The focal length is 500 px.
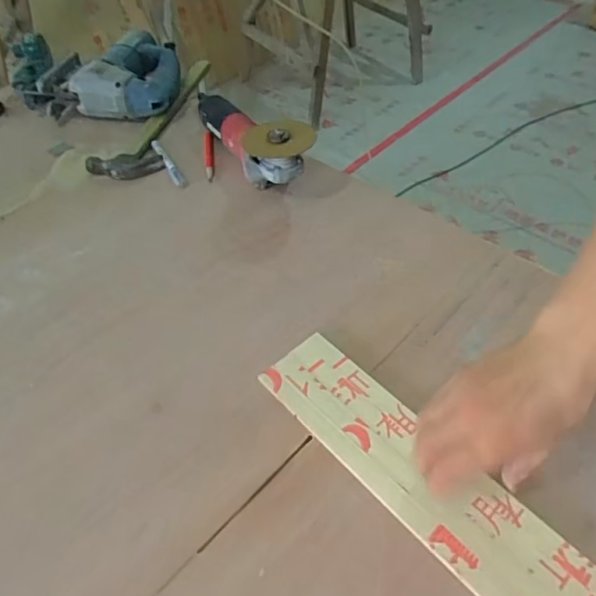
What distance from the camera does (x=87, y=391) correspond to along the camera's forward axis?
1.669 feet

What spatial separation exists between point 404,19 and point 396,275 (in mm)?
2008

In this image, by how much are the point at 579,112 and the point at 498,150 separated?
477mm

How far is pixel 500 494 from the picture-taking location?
1.371ft

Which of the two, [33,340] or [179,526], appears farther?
[33,340]

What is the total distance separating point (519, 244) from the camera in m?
1.69

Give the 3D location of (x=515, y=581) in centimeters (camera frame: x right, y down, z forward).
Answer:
(16.4, 21.4, 37.6)

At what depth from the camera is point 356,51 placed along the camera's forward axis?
2.38m

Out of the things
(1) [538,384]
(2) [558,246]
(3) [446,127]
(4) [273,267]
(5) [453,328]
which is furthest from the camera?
(3) [446,127]

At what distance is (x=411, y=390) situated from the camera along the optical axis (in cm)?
48.8

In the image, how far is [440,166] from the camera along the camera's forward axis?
1971mm

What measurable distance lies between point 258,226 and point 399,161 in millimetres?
1412

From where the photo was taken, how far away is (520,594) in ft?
1.22

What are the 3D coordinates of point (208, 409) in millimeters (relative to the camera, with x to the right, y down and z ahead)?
(-88, 109, 492)

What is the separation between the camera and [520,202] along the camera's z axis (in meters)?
1.78

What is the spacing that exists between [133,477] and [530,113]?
223.7 cm

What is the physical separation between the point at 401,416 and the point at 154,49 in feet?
2.53

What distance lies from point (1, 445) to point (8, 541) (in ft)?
0.30

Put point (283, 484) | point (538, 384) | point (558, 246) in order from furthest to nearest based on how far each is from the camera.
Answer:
1. point (558, 246)
2. point (283, 484)
3. point (538, 384)

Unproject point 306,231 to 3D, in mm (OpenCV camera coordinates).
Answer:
(12, -87, 651)

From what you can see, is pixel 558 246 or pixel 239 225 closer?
pixel 239 225

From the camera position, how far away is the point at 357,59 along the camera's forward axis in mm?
2351

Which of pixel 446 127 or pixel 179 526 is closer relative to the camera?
pixel 179 526
